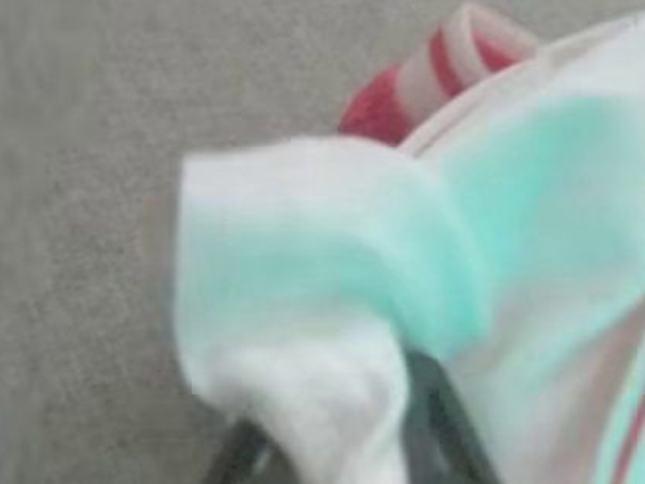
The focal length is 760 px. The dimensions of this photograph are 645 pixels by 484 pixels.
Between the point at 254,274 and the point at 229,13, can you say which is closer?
the point at 254,274

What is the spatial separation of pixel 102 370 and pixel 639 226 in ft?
0.25

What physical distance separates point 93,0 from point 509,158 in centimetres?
10.9

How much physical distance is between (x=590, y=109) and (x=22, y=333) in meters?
0.09

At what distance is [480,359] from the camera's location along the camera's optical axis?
0.295ft

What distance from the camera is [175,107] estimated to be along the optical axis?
151mm

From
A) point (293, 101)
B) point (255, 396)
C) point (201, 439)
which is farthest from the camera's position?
point (293, 101)

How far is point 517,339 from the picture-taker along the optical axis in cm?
9.0

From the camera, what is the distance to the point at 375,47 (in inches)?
7.16

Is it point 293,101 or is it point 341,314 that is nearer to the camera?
point 341,314

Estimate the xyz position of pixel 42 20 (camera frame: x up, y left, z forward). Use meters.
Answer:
(0.043, 0.055, 0.157)

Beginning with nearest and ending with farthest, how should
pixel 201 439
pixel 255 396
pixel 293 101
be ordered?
pixel 255 396, pixel 201 439, pixel 293 101

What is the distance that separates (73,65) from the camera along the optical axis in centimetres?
15.1

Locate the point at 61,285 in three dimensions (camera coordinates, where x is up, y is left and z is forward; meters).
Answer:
(-0.007, 0.041, 0.121)

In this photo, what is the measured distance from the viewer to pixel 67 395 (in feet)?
0.36

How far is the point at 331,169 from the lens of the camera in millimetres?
86

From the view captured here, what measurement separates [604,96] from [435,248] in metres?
0.03

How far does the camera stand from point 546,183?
0.09 metres

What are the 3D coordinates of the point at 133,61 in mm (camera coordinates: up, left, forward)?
(35, 37, 156)

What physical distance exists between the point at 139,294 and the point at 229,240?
4.5 centimetres

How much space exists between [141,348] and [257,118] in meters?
0.06

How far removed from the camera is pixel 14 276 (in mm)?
120
